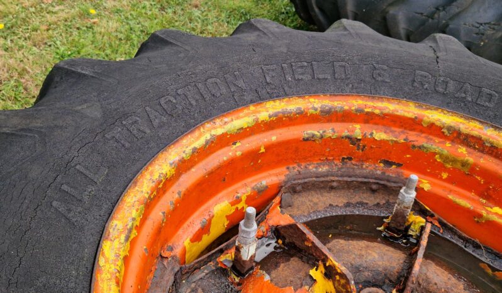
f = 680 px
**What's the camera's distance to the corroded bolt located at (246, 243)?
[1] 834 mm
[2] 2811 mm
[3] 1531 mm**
[1]

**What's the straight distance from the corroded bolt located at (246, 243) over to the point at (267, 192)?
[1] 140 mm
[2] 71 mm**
[1]

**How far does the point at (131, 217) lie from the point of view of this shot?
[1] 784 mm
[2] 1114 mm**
[1]

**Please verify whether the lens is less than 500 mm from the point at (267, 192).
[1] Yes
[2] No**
[2]

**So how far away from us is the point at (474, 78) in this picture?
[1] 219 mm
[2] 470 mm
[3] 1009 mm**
[3]

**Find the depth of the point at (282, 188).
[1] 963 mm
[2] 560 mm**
[1]

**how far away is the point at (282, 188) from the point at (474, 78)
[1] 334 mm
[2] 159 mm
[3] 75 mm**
[1]

